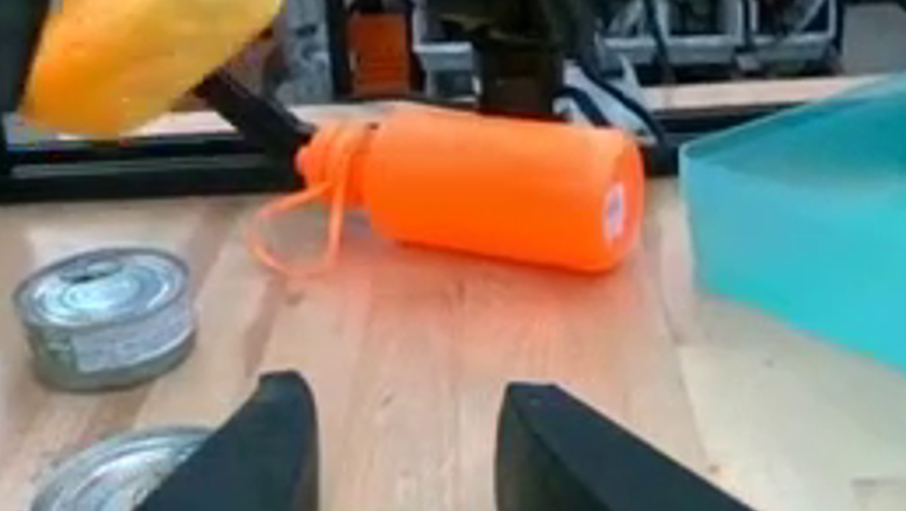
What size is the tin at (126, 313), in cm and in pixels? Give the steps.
Real size: about 7.5 cm
Endpoints: (31, 338), (190, 298)
Size in the image = sqrt((190 - 31)^2 + (338 - 298)^2) = 164 px
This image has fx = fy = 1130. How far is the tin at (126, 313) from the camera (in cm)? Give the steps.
Depth = focal length * real size / size in the image = 1130 * 7.5 / 164 = 51.7 cm
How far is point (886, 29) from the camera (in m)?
3.597
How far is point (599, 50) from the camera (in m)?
0.748
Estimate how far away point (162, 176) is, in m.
0.735
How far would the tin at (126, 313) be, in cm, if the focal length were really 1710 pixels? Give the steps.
Depth = focal length * real size / size in the image = 1710 * 7.5 / 164 = 78.2 cm
